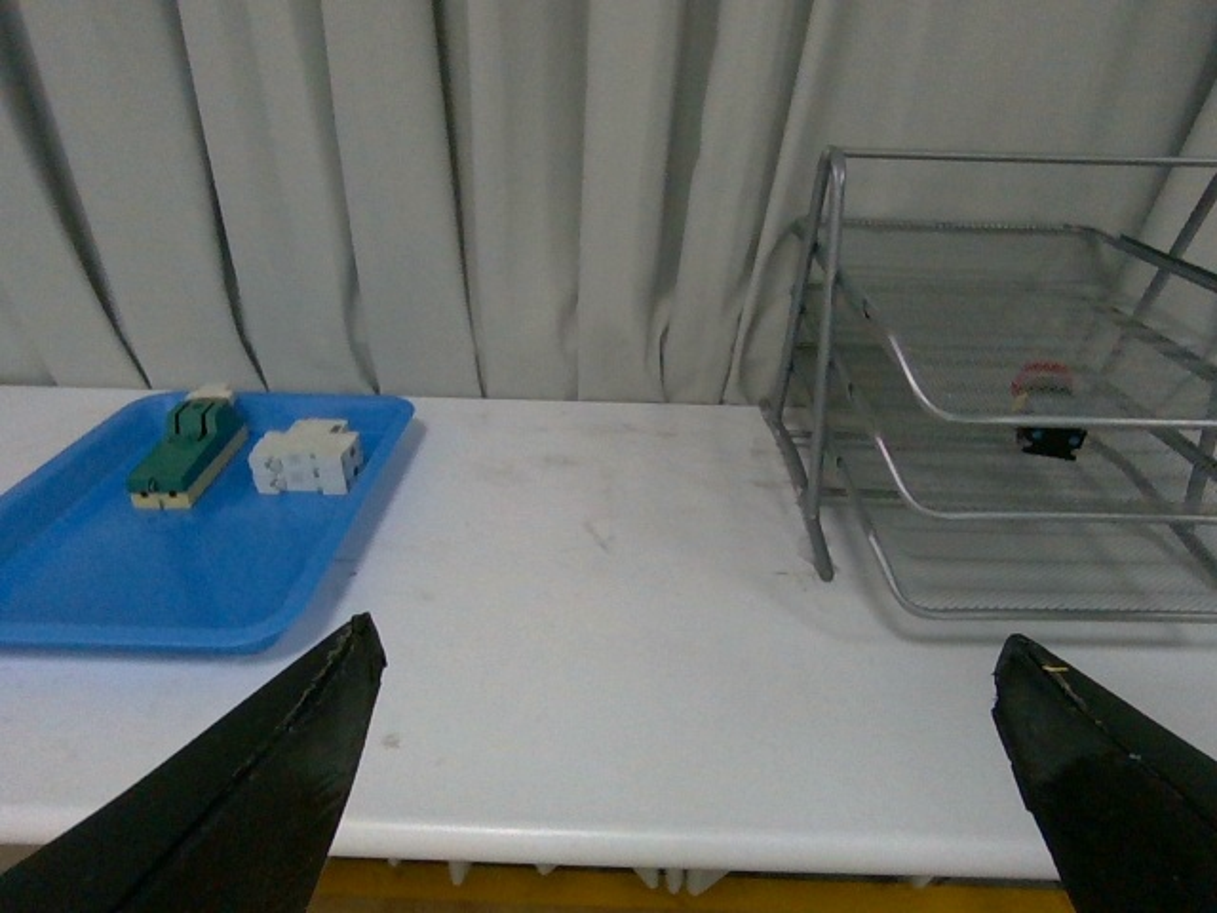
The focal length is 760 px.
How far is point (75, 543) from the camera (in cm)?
55.7
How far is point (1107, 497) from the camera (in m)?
0.63
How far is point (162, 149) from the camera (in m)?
0.64
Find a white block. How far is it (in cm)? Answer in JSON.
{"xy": [309, 459], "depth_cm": 60.1}
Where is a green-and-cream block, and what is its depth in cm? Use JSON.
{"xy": [185, 449], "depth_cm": 61.6}
